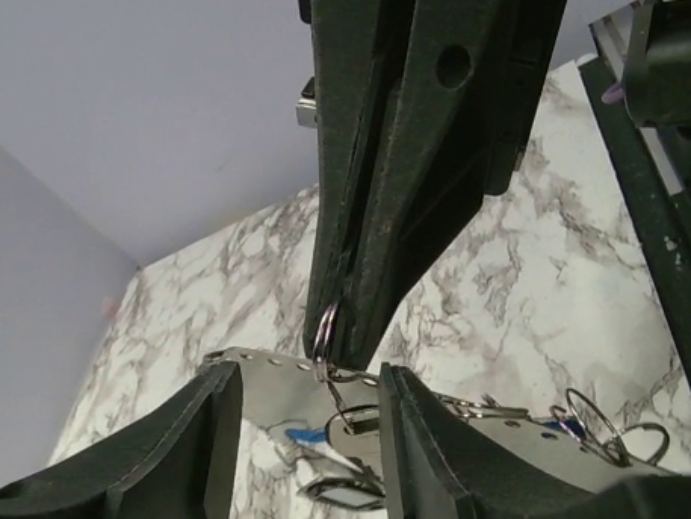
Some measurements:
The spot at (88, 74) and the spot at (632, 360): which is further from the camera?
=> spot at (88, 74)
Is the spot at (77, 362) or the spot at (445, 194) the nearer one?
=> spot at (445, 194)
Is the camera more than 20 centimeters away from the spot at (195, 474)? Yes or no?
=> No.
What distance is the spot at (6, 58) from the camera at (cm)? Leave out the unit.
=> 75.4
